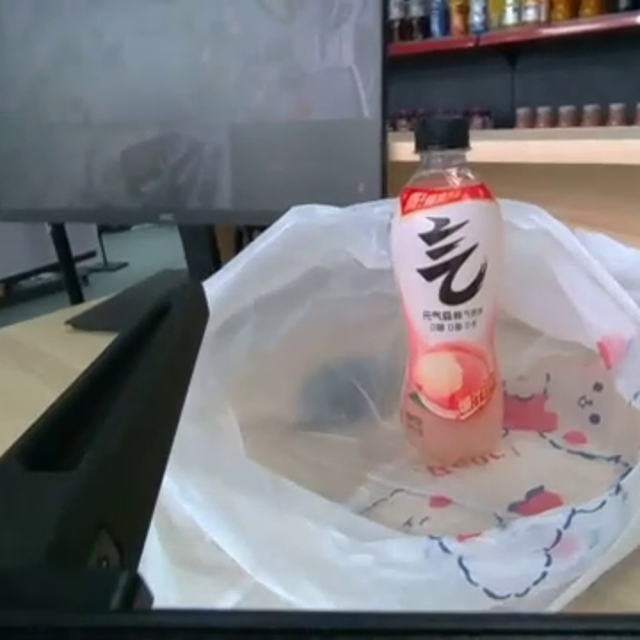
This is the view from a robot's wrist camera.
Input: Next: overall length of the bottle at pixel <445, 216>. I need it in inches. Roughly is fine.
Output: Maybe 8in.
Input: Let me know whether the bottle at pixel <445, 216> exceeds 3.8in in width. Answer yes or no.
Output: No
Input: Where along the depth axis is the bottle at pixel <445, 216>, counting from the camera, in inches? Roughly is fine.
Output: Its depth is about 12in.
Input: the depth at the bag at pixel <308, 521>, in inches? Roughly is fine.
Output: It's roughly 11in from the lens.
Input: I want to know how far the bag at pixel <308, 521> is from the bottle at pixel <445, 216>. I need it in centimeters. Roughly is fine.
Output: Approximately 17cm.
